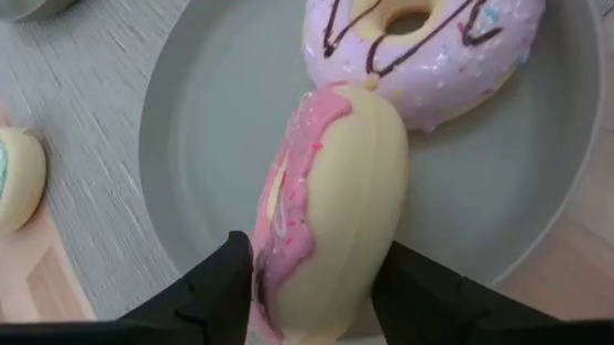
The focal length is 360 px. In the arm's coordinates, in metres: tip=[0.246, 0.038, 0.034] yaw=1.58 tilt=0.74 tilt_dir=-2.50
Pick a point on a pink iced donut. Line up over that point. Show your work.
Pink iced donut: pixel (335, 222)
Spot straight below the gripper: (309, 245)
Gap right in the image ≈ 0.017 m
Gap up in the image ≈ 0.004 m
Image right, in the arm's axes = (cos(yaw), sin(yaw)) = (cos(1.58), sin(1.58)) = (-0.009, 1.000)
Image up, in the arm's axes = (-sin(yaw), cos(yaw)) = (-1.000, -0.009)
Move = gap right × image right + gap up × image up = 0.017 × (-0.009, 1.000) + 0.004 × (-1.000, -0.009) = (-0.004, 0.017) m
New position = tip + move = (0.246, 0.038) + (-0.004, 0.017) = (0.242, 0.055) m
Distance to move = √((-0.004)² + 0.017²) = 0.017 m
Lined up before the move (within 0.02 m)? 0.017 < 0.02, so yes
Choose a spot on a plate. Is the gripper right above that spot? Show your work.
Plate: pixel (197, 128)
Spot straight below the gripper: (309, 245)
Gap right in the image ≈ -0.084 m
Gap up in the image ≈ 0.069 m
Image right, in the arm's axes = (cos(yaw), sin(yaw)) = (cos(1.58), sin(1.58)) = (-0.009, 1.000)
Image up, in the arm's axes = (-sin(yaw), cos(yaw)) = (-1.000, -0.009)
Move = gap right × image right + gap up × image up = -0.084 × (-0.009, 1.000) + 0.069 × (-1.000, -0.009) = (-0.068, -0.085) m
New position = tip + move = (0.246, 0.038) + (-0.068, -0.085) = (0.178, -0.047) m
Distance to move = √((-0.068)² + (-0.085)²) = 0.109 m
Lined up (within 0.02 m)? 0.109 ≥ 0.02, so no
